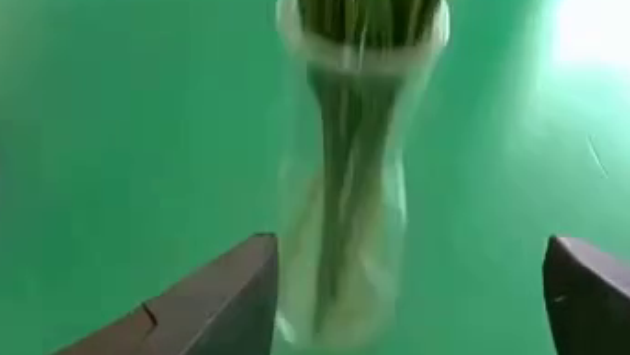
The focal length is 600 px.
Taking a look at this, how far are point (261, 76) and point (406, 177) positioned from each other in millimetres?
118

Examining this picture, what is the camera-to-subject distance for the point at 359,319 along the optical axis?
24.5 cm

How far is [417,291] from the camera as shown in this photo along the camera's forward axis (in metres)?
0.28

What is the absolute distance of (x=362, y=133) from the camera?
171mm

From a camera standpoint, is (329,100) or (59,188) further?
(59,188)

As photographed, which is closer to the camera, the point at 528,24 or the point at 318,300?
the point at 318,300

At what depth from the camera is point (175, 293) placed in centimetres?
8.2

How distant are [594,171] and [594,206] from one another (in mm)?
29

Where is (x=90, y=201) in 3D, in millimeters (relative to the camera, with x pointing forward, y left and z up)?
(302, 112, -12)

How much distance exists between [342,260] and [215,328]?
0.454 ft

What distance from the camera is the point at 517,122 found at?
1.190 ft

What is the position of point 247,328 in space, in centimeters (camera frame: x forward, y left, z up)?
(8.9, 1.0, -2.2)

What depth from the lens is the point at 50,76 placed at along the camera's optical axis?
0.36 m

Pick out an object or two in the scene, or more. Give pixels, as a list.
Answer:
- clear glass vase (346, 175)

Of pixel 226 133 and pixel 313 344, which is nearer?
pixel 313 344

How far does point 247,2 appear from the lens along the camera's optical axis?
0.43 meters

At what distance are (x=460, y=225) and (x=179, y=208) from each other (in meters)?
0.14

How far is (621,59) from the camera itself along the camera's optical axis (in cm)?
41.8
